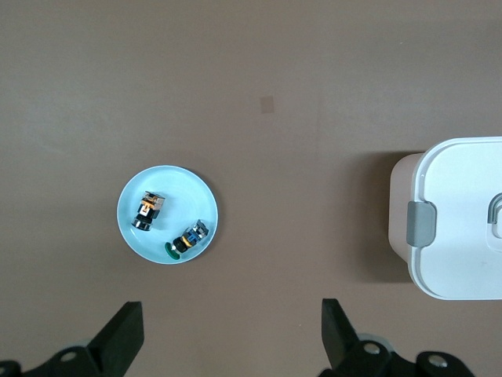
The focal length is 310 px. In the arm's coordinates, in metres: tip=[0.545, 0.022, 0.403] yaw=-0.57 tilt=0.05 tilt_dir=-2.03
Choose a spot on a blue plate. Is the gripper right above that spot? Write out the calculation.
Blue plate: at (189, 202)
Going straight down, the gripper lands at: (247, 195)
Error right in the image ≈ -0.108 m
Error up in the image ≈ -0.011 m
Image right, in the arm's axes = (cos(yaw), sin(yaw)) = (cos(-0.57), sin(-0.57)) = (0.842, -0.540)
Image up, in the arm's axes = (-sin(yaw), cos(yaw)) = (0.540, 0.842)
Move = error right · image right + error up · image up = -0.108 · (0.842, -0.540) + (-0.011) · (0.540, 0.842) = (-0.097, 0.049) m
New position = tip + move = (0.545, 0.022) + (-0.097, 0.049) = (0.448, 0.071) m
Distance to move = √((-0.097)² + 0.049²) = 0.109 m
Lined up (within 0.02 m)? 0.109 ≥ 0.02, so no
